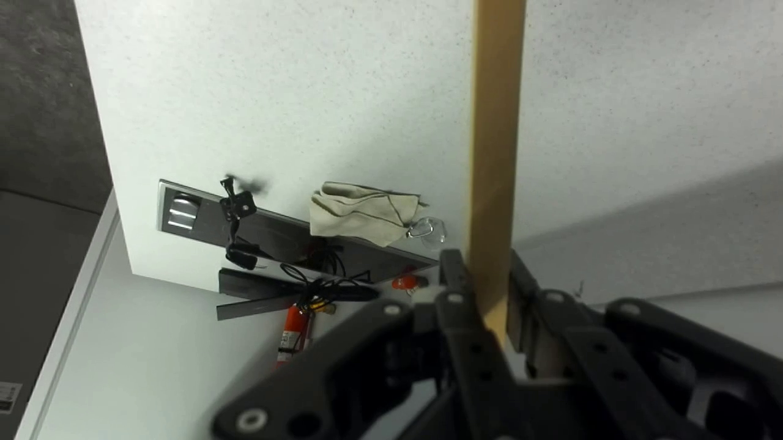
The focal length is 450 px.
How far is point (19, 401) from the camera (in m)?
3.288
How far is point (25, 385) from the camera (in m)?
3.321
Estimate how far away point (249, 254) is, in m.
0.993
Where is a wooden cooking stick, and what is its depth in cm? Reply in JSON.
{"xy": [496, 176], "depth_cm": 13.6}
